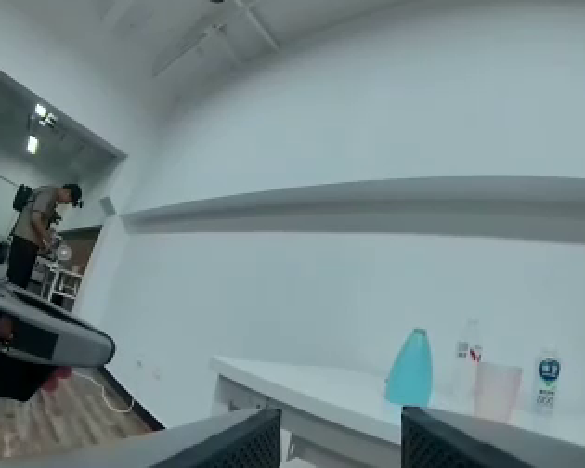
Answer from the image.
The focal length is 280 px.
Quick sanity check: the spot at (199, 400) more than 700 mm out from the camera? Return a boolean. true
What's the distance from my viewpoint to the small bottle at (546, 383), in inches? It's 16.1 in away.
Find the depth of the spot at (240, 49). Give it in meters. Estimated at 2.301 m.
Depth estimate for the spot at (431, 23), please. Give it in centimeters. 131.7 cm from the camera.
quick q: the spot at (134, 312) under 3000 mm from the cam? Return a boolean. true
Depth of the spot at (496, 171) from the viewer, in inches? I'd say 30.5 in.
